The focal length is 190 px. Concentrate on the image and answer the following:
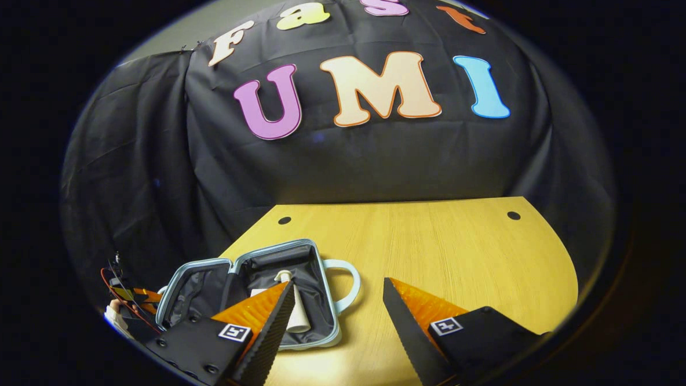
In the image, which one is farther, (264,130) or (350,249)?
(264,130)

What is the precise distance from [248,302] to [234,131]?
805 millimetres

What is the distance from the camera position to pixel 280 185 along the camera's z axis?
758 mm

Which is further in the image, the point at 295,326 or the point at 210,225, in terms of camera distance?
the point at 210,225

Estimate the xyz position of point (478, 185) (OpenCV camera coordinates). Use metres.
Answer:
(0.524, -0.041, 0.576)

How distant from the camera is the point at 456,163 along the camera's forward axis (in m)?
0.563

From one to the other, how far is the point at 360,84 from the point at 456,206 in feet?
1.936

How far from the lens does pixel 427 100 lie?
49.5cm

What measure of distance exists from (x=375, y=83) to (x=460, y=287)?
695mm

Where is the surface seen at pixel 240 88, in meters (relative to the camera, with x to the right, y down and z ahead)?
(-0.420, -0.507, 0.569)

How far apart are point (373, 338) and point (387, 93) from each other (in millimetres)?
737

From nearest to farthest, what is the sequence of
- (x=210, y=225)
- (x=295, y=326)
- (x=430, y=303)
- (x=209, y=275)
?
(x=430, y=303)
(x=295, y=326)
(x=209, y=275)
(x=210, y=225)

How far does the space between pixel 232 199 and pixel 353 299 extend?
830mm

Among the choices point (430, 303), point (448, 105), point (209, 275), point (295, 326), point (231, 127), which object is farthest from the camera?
point (231, 127)

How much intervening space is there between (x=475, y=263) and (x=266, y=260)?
549 mm

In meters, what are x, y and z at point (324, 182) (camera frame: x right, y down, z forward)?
(-0.072, -0.045, 0.711)

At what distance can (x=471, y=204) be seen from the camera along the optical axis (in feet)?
1.906

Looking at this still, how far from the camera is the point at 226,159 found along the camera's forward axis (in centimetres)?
74.2

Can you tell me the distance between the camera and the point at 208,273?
37.5 centimetres

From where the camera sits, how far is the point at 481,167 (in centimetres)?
54.1

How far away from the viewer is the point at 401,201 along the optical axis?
69.1 cm

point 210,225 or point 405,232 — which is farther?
point 210,225

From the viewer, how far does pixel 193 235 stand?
0.740 meters
